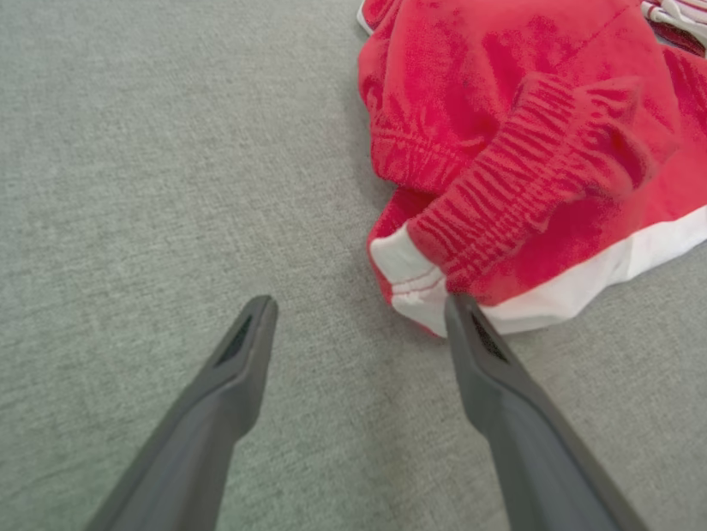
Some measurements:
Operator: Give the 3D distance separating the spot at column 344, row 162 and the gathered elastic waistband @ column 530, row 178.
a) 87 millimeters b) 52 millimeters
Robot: a)
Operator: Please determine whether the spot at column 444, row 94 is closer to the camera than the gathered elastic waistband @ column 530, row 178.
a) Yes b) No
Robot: b)
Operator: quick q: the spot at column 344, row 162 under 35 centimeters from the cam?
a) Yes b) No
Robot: a)
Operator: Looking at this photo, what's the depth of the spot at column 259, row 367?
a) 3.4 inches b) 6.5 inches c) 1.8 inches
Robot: a)
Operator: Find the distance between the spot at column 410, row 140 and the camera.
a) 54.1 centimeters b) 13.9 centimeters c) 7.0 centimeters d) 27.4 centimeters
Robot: b)
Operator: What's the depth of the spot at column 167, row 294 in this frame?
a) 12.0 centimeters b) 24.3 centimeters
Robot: a)
